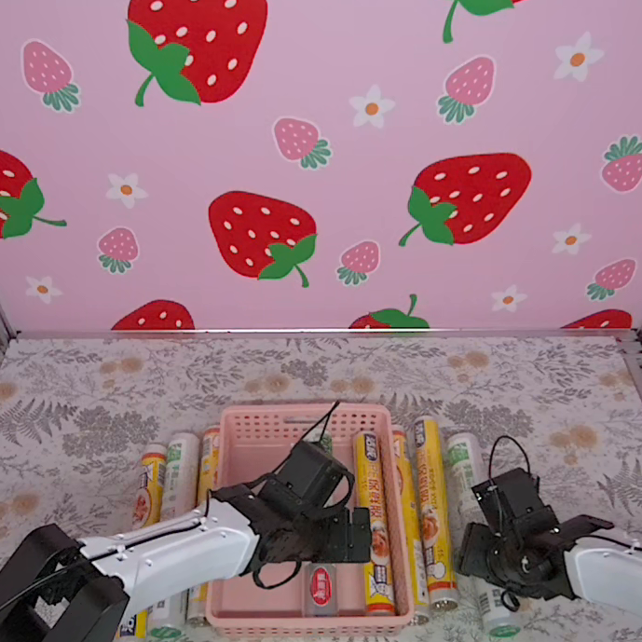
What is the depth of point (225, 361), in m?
1.199
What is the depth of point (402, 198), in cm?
106.8
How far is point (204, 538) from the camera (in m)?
0.592
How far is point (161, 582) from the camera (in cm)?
54.2
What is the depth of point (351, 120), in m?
0.968
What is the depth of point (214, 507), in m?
0.640
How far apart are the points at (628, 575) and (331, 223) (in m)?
0.712
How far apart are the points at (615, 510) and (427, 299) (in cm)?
46.6
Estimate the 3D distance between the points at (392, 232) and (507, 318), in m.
0.297
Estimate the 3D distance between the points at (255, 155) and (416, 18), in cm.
28.6
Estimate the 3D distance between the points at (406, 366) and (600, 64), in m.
0.527
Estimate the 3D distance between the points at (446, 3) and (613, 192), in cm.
41.0
